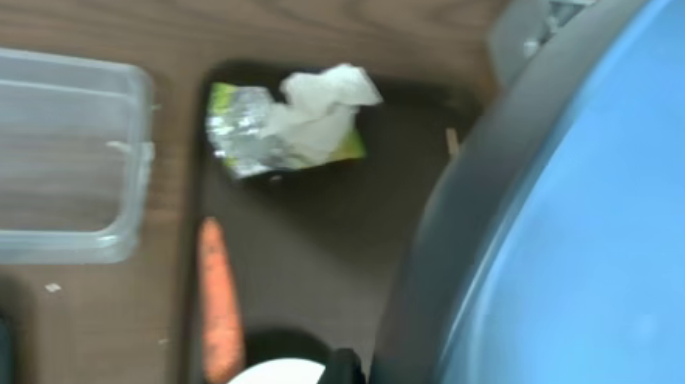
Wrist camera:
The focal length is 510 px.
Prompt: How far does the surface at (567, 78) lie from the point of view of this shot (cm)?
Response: Approximately 6.7 cm.

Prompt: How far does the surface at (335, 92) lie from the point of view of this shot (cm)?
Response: That's 50.0 cm.

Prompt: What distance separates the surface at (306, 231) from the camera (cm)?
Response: I'd say 45.9 cm.

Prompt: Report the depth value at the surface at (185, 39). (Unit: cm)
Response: It's about 50.5 cm away.

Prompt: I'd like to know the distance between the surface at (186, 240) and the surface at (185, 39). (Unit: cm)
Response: It comes to 20.6 cm.

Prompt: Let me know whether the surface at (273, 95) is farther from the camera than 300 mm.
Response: yep

